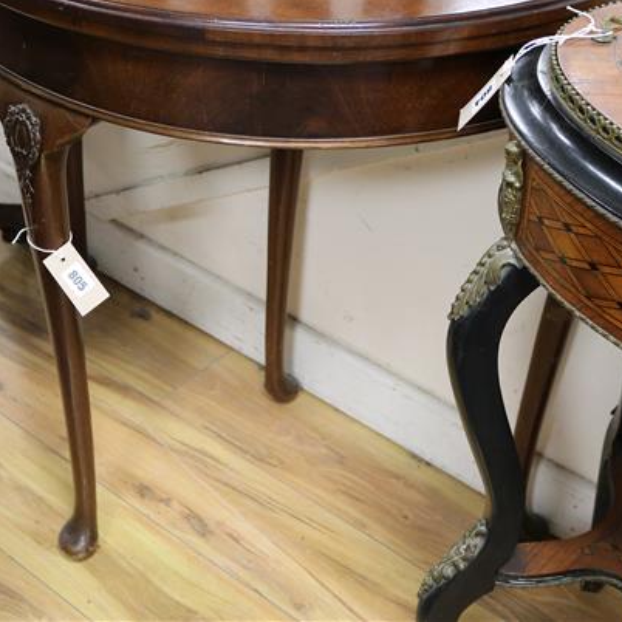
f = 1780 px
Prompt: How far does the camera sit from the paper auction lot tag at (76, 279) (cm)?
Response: Approx. 155.8cm.

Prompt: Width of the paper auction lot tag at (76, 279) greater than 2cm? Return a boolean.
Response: True

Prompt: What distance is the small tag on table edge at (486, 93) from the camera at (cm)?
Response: Approx. 131.8cm.

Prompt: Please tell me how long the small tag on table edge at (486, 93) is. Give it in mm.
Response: Approx. 69mm.

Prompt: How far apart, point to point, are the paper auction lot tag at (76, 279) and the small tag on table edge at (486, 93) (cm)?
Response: Approx. 43.7cm.

